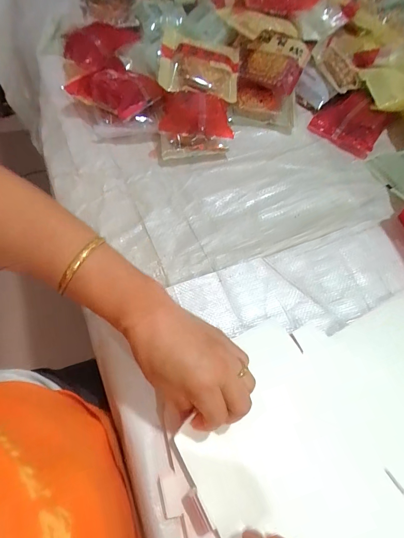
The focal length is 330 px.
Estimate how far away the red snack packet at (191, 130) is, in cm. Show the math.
Edges: (158, 131), (233, 131)
Actual size ≈ 11.7 cm
Size in the image = 233 − 158 = 75 px
Depth = focal length × actual size ÷ size in the image = 330 × 11.7 ÷ 75 = 51.5 cm
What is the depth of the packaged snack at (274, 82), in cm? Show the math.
Edges: (277, 32), (260, 127)
Actual size ≈ 16.0 cm
Size in the image = √((277 − 260)² + (127 − 32)²) = 97 px
Depth = focal length × actual size ÷ size in the image = 330 × 16.0 ÷ 97 = 54.4 cm
